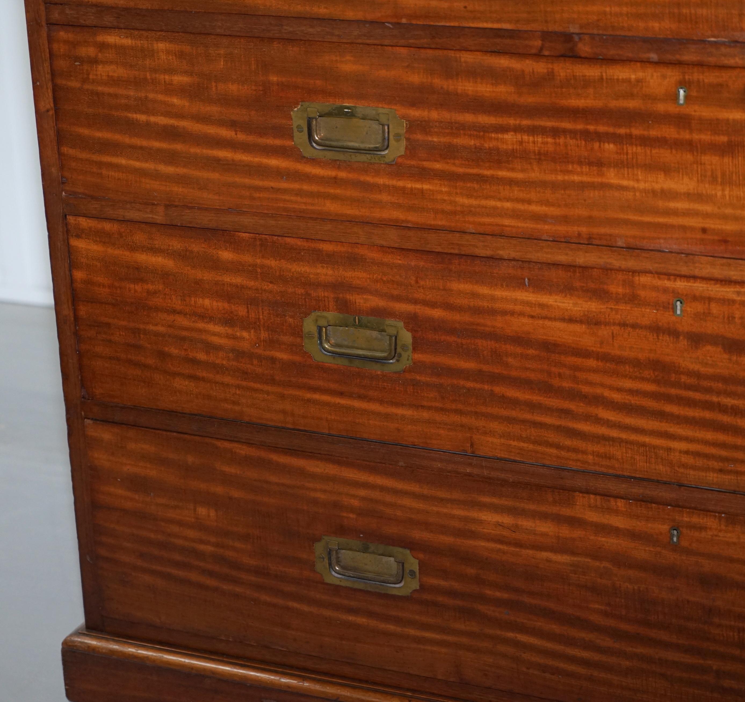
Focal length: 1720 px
So how far away from us is the brass handle plate at pixel [349, 132] in this picture?

1.68 m

Kindly provide the distance between pixel [675, 290] and the brass handle plate at pixel [349, 132].

0.35 m

I'd like the distance from the camera to pixel [100, 54].

1.74 m

